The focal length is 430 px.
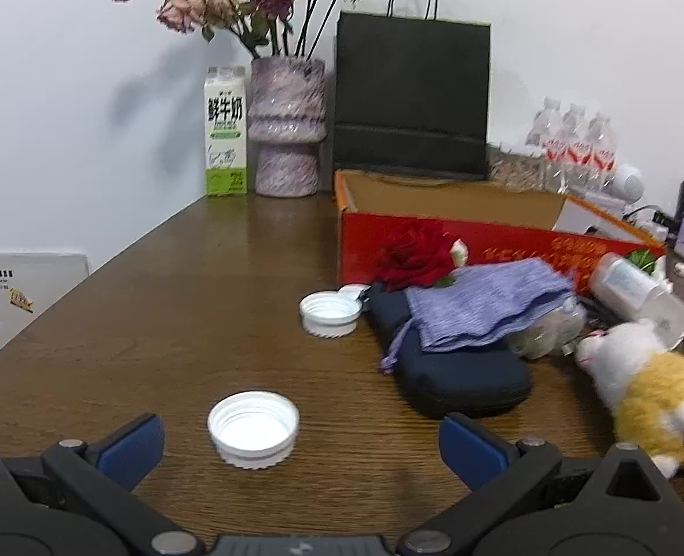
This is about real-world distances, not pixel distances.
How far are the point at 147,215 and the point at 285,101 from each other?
0.414m

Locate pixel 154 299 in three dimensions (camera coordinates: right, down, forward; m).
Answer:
(-0.155, 0.016, 0.337)

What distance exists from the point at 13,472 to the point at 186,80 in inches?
33.20

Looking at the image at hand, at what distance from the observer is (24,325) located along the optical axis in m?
0.963

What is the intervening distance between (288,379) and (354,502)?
96 millimetres

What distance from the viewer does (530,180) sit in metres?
0.692

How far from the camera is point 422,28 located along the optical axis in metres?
0.617

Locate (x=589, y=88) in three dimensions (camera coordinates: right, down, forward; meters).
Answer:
(0.509, -0.390, 0.717)

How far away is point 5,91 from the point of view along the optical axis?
2.437ft

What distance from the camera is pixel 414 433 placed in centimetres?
20.8

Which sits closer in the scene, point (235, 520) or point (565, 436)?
point (235, 520)

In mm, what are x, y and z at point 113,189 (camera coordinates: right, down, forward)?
(-493, -203, 836)

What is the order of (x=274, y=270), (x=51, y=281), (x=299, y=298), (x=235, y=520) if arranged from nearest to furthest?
(x=235, y=520), (x=299, y=298), (x=274, y=270), (x=51, y=281)

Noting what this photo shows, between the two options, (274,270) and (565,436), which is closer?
(565,436)

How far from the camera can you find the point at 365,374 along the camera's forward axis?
255mm

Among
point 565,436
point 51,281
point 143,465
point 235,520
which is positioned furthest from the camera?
point 51,281

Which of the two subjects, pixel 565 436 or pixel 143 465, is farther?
pixel 565 436

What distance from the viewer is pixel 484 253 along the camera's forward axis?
0.339 metres

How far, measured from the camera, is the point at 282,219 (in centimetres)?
58.7

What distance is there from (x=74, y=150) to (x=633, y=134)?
122.3cm

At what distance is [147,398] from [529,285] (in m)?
0.227

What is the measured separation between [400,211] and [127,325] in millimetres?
374

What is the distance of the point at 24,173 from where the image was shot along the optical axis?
82.1 centimetres
